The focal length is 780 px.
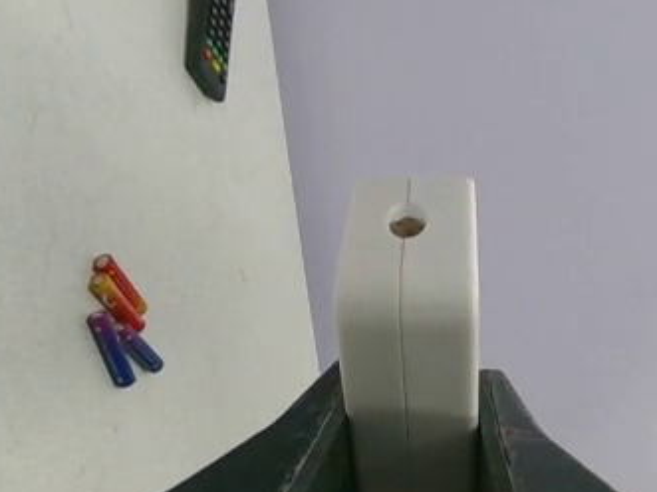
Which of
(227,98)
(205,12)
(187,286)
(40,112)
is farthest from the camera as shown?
(227,98)

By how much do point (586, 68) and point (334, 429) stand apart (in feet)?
2.567

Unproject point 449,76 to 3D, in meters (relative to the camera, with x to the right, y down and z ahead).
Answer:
(0.132, -0.183, 0.846)

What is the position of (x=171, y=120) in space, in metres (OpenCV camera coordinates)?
(-0.106, -0.086, 0.568)

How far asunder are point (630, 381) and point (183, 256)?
0.475m

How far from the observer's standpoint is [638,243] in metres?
0.773

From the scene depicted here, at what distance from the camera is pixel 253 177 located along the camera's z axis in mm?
721

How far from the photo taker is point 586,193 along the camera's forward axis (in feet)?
2.601

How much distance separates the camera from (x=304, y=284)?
81.7 centimetres

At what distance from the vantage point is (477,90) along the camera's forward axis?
0.836 m

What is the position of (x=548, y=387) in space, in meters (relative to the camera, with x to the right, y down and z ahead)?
(0.227, 0.147, 0.779)

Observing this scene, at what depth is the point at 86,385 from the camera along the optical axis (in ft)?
1.331

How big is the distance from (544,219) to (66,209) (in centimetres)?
52.3

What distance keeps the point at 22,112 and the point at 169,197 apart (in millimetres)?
150

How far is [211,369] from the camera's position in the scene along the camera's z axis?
555mm

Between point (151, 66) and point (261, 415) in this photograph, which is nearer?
point (151, 66)

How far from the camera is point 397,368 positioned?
0.108 m

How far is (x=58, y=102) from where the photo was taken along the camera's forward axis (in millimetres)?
431

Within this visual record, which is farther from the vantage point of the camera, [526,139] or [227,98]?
[526,139]

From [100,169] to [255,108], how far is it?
0.316 metres

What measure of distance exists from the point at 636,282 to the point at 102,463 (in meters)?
0.567

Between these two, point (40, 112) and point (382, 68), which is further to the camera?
point (382, 68)

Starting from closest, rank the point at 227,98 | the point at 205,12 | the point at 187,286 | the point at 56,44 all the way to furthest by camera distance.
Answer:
the point at 56,44, the point at 187,286, the point at 205,12, the point at 227,98
